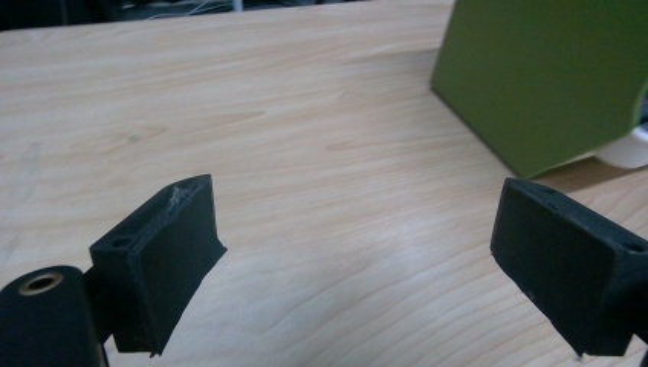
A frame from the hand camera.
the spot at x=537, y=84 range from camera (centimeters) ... 19.2
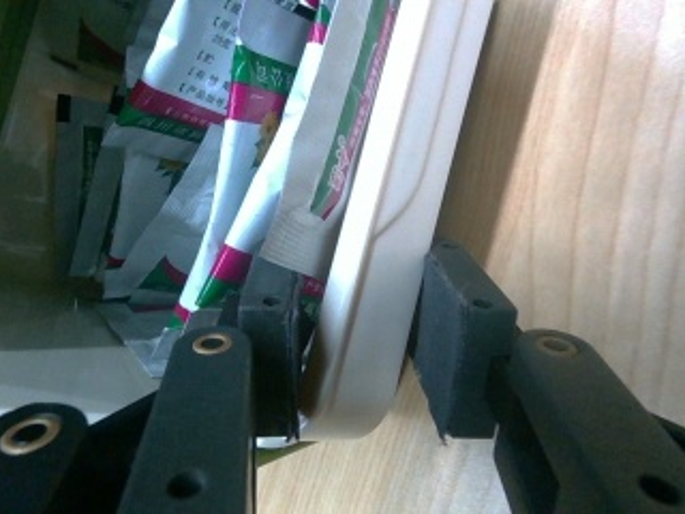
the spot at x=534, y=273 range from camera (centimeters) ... 12.2
